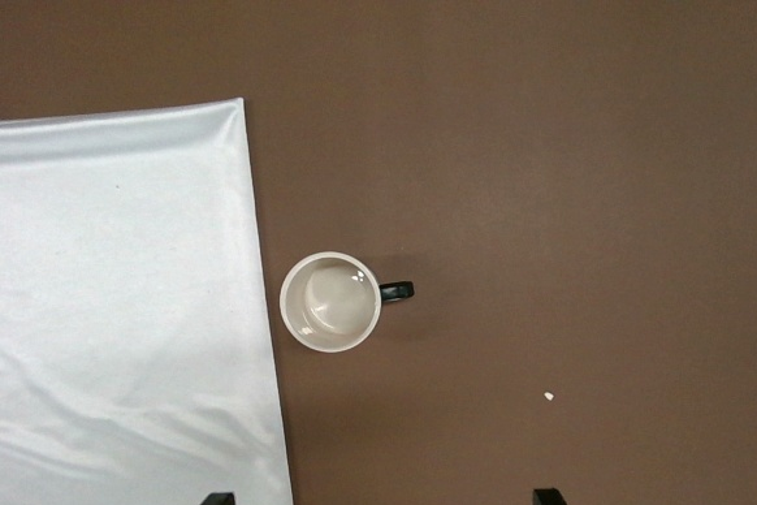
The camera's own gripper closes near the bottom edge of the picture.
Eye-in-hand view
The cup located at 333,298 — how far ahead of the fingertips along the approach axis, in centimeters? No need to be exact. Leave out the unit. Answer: 40
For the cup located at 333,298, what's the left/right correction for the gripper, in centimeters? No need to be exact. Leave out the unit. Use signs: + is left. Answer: +8
